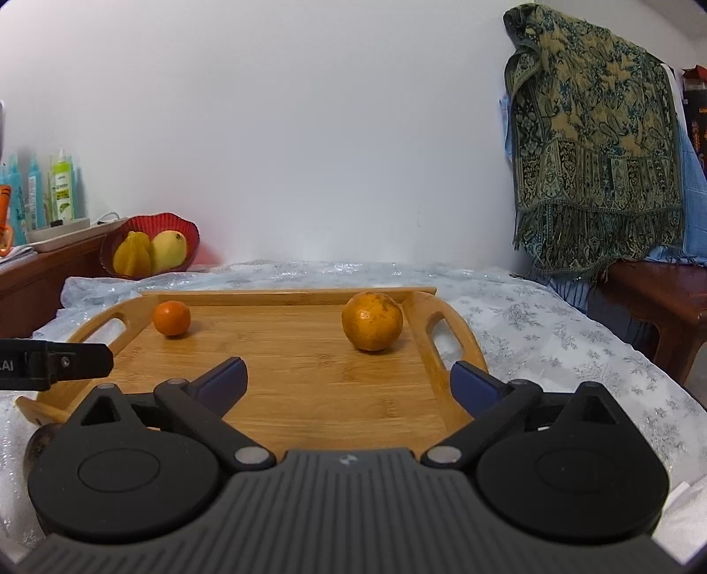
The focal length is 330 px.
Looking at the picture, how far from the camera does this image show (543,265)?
0.54 m

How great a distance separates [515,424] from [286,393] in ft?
0.62

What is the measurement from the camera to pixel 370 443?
18.3cm

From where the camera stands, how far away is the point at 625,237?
0.55 meters

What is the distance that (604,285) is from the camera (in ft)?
1.71

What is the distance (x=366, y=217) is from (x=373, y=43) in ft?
1.31

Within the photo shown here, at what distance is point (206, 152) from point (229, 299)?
451 millimetres

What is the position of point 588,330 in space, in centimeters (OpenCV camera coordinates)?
(29.6, 6.0, 32.7)

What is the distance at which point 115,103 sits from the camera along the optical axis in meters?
0.60

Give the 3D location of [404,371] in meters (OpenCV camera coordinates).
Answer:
(0.043, 0.071, 0.253)

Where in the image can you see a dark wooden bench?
(659,287)

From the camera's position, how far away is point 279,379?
24.4 centimetres

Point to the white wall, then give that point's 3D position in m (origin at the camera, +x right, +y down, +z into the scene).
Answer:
(309, 133), at (-0.085, -0.315, 0.643)

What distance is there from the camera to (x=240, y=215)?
695 millimetres

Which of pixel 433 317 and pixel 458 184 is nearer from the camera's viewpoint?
pixel 433 317

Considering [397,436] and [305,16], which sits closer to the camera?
[397,436]

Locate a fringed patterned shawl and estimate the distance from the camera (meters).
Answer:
[592, 146], 0.533 meters

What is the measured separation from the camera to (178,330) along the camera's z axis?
0.30 m

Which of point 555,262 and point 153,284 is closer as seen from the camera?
point 153,284

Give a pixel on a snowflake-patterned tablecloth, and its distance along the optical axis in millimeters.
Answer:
(530, 318), 362 millimeters

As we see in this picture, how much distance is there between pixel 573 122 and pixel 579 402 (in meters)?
0.69
